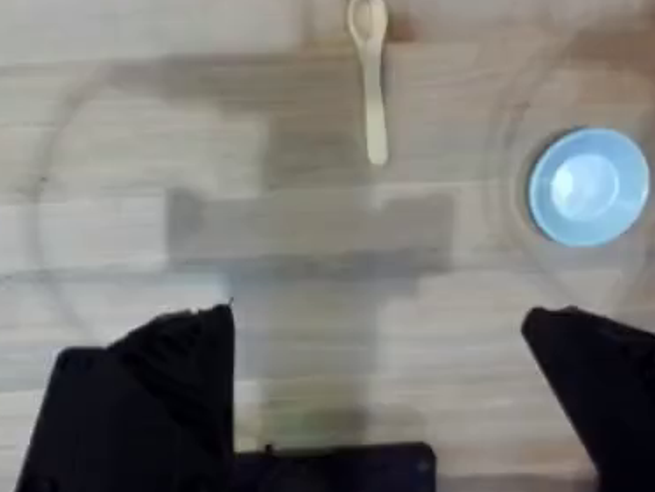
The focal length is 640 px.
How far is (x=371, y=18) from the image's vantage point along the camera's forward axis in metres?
0.425

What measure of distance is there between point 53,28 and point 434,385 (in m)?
0.361

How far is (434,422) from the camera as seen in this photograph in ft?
1.603

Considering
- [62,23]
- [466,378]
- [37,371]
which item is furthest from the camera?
[466,378]

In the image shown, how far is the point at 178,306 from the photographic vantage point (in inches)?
17.40

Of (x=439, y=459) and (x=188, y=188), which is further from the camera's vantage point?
(x=439, y=459)

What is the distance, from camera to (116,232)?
0.426 meters

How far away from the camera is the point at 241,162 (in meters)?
0.430

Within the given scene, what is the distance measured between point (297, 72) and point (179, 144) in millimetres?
91

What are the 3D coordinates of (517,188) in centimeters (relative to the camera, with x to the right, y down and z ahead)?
(12.7, -3.8, 46.2)

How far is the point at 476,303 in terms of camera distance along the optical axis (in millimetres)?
474

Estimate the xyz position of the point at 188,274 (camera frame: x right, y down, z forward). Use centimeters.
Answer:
(-9.7, 2.0, 43.9)

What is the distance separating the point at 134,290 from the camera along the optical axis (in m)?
0.435

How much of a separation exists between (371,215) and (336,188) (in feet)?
0.101

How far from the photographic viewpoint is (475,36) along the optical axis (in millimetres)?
439

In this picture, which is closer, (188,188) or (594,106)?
(188,188)

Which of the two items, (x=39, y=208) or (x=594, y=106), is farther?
(x=594, y=106)

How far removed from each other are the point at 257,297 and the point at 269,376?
0.061 metres

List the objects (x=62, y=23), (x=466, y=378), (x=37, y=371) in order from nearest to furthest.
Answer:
(x=62, y=23), (x=37, y=371), (x=466, y=378)

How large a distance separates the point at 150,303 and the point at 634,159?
0.340m

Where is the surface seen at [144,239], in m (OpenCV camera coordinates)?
(-0.126, -0.005, 0.430)

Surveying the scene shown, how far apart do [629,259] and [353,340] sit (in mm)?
200

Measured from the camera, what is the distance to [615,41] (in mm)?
453
